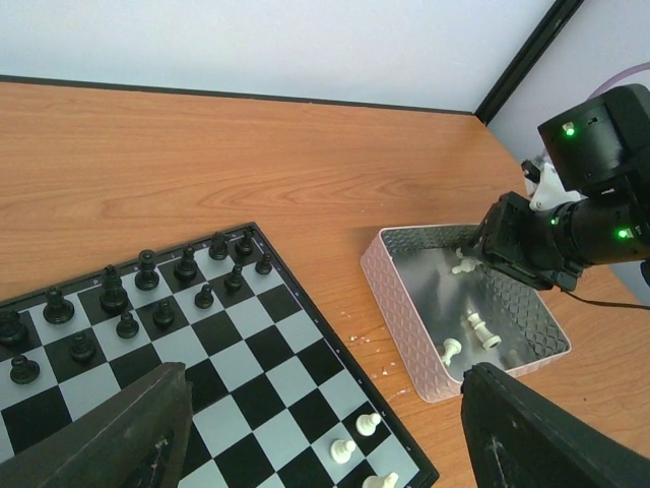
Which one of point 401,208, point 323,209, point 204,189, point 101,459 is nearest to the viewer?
point 101,459

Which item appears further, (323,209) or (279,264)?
(323,209)

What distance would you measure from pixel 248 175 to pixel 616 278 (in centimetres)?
57.3

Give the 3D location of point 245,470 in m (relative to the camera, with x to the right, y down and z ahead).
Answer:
(-0.052, 0.153, 0.268)

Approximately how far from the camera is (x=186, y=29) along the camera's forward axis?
0.50 m

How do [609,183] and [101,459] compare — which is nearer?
[101,459]

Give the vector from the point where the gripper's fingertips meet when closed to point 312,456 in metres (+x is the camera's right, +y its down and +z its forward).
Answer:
(-0.008, 0.119, 0.192)

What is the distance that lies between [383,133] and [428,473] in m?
0.48

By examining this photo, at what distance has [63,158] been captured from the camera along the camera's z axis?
0.40 metres

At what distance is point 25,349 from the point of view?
269 millimetres

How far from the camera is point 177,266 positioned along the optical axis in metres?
0.34

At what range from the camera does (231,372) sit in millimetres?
306

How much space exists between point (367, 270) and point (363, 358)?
97 mm

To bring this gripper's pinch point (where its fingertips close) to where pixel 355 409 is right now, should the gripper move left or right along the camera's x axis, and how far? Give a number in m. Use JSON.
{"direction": "right", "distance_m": 0.026}

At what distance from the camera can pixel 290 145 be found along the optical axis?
53.6cm

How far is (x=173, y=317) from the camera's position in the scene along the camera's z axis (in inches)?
12.37

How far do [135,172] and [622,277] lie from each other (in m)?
0.76

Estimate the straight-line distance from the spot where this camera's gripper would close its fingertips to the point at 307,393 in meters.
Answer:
0.24

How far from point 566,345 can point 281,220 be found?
0.33 meters

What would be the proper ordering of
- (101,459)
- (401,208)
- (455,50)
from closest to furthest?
(101,459)
(401,208)
(455,50)

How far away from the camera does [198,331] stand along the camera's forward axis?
31.7cm

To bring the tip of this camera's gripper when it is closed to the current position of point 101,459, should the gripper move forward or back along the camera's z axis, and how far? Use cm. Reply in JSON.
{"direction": "back", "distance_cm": 3.5}

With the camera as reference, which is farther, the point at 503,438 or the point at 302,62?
the point at 302,62

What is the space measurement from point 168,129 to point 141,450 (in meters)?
0.46

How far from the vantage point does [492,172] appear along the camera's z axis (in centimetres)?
67.8

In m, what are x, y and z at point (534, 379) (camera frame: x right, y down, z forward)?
(0.230, 0.145, 0.425)

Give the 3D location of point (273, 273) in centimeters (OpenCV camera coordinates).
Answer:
(-4.6, 2.7, 37.8)
